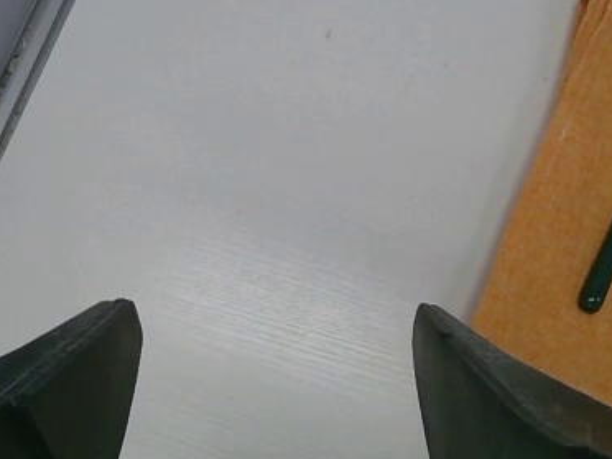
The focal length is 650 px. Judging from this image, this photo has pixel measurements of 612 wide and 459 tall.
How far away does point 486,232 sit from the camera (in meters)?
0.45

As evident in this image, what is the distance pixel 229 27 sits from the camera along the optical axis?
490 mm

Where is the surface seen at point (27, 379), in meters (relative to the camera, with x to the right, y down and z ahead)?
(-0.041, 0.022, 0.093)

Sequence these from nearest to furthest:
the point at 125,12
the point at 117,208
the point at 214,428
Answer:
the point at 214,428
the point at 117,208
the point at 125,12

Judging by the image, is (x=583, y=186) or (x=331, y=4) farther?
(x=331, y=4)

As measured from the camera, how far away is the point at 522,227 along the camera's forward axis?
434 mm

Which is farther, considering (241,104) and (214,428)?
(241,104)

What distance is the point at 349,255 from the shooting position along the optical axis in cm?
44.6

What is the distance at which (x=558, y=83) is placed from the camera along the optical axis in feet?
1.58

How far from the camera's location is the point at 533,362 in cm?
41.7

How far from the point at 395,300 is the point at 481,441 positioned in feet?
1.14

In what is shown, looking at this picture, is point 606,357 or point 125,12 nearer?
point 606,357

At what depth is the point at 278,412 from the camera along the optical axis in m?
0.42

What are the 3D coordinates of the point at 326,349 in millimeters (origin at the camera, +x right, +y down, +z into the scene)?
(14, 80, 429)

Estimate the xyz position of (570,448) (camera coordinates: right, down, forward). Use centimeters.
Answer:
(2.7, 2.3, 6.7)

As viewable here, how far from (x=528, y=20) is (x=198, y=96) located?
0.26m

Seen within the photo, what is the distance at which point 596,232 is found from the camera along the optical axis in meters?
0.44

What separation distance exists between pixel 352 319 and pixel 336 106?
0.16 m

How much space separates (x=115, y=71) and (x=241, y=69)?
0.307 feet

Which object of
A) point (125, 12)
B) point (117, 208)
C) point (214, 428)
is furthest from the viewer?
point (125, 12)

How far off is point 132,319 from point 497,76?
40.6 centimetres

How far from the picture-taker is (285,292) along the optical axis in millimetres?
439

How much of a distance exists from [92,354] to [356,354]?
328 millimetres
